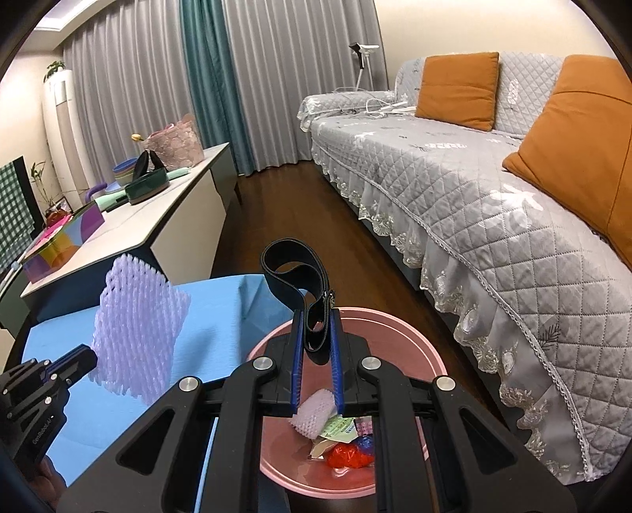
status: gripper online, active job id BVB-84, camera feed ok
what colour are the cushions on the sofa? orange-brown
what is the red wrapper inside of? the pink bin
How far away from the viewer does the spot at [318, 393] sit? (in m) 0.376
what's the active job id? BVB-84
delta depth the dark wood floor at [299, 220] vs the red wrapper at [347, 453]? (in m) 0.870
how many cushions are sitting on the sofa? two
